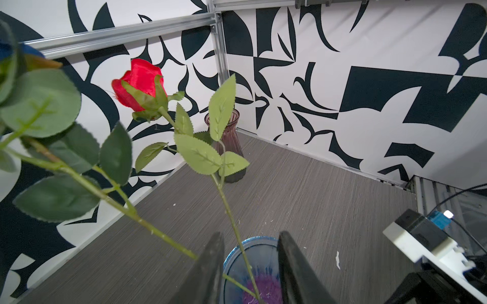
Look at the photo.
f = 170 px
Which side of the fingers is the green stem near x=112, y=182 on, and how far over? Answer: Left 10.1 cm.
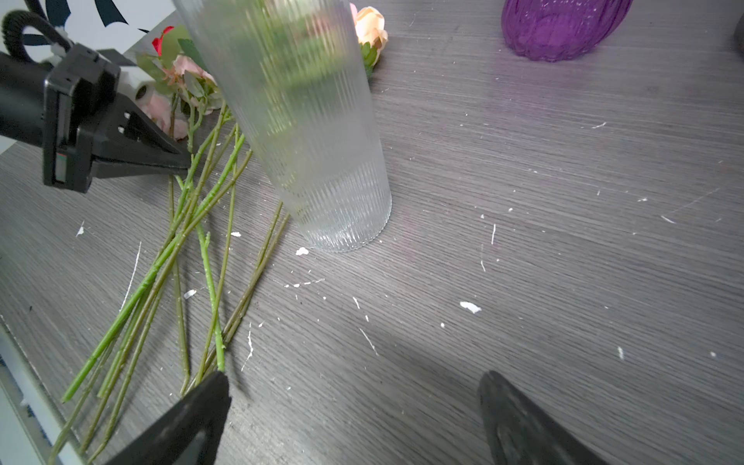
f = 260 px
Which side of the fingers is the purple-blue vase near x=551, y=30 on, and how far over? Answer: Right 19.0 cm.
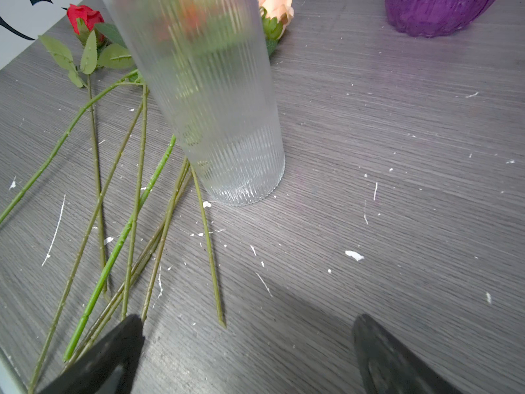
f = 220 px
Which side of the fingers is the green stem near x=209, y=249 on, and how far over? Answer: Left 3.3 cm.
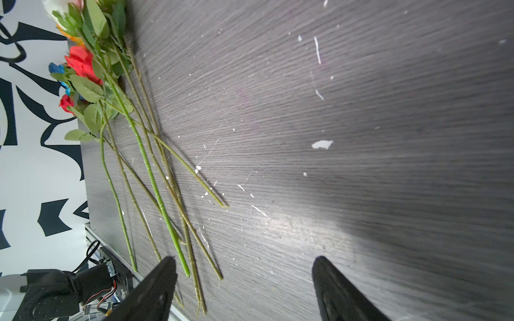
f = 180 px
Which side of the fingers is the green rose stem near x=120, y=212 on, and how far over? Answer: Left 24.1 cm.
